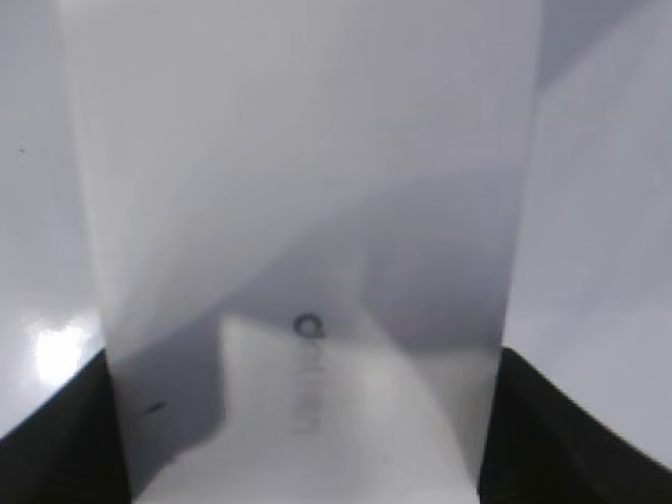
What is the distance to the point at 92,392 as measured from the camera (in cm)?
9.5

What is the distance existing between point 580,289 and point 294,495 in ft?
0.450

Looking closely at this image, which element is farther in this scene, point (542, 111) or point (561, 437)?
point (542, 111)

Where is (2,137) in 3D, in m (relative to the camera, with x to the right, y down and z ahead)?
(-0.091, -0.031, 0.178)

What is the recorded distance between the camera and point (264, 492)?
0.360ft

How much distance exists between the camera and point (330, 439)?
0.106 meters

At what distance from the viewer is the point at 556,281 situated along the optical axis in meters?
0.213

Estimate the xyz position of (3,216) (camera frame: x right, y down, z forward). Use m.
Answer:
(-0.094, -0.010, 0.186)

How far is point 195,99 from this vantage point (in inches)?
3.24

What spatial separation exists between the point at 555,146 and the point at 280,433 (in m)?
0.130

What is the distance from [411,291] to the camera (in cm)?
9.6

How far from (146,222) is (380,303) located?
0.114 ft

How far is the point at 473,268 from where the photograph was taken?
0.316 feet

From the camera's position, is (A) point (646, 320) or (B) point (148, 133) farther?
(A) point (646, 320)

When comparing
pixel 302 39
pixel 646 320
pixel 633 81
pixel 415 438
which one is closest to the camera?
pixel 302 39

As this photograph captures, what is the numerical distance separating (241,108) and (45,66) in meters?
0.113

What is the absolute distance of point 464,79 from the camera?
85mm
